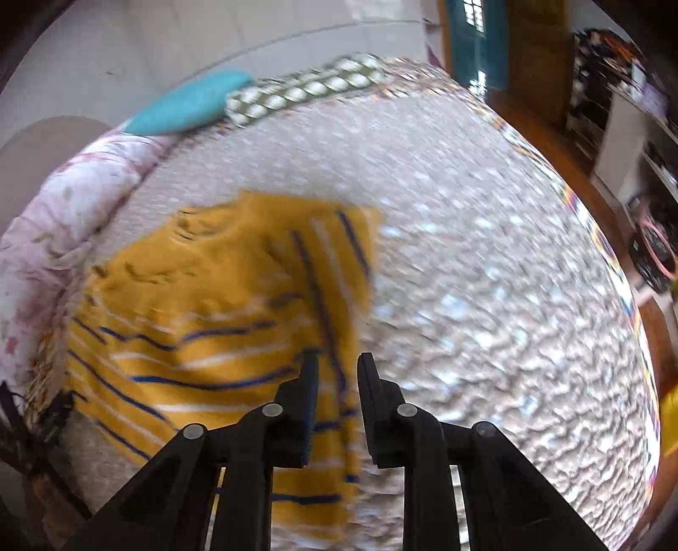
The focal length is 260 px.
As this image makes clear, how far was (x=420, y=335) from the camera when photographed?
181 millimetres

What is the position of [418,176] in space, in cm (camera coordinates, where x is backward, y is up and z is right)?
(-28.0, 13.7, 10.0)

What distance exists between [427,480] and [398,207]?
0.830 ft

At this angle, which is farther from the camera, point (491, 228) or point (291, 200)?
point (291, 200)

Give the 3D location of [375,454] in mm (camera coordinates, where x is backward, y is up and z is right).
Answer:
(-64, -47, 12)

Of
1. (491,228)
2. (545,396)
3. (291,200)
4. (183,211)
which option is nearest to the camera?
(545,396)

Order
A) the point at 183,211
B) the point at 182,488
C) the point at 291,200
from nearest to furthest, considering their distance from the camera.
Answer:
the point at 182,488 < the point at 291,200 < the point at 183,211

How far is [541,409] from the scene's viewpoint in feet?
0.41

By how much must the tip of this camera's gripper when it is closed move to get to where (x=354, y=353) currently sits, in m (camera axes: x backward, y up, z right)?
(-0.043, -0.006, 0.012)

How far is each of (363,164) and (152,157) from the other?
0.71 m

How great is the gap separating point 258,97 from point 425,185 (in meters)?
0.50

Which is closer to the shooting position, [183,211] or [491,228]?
[491,228]

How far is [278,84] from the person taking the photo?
1.590ft

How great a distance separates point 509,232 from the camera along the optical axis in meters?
0.21

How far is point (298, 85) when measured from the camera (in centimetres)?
47.5

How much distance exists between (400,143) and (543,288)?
0.28 metres

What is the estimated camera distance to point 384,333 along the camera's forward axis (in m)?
0.19

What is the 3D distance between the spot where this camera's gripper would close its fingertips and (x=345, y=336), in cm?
4.7

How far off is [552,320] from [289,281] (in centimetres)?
22.1

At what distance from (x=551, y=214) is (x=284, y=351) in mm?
308

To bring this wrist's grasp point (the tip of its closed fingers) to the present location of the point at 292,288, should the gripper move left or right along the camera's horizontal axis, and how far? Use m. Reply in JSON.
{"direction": "left", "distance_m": 0.034}

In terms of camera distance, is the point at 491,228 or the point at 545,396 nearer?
the point at 545,396

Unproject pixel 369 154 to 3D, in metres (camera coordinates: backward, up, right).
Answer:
(-0.330, 0.193, 0.049)

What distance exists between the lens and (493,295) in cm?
18.1

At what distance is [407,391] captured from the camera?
162 mm

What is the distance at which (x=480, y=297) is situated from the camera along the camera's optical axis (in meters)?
0.18

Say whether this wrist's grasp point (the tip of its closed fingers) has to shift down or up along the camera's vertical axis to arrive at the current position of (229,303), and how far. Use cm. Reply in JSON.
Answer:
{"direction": "up", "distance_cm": 2.6}
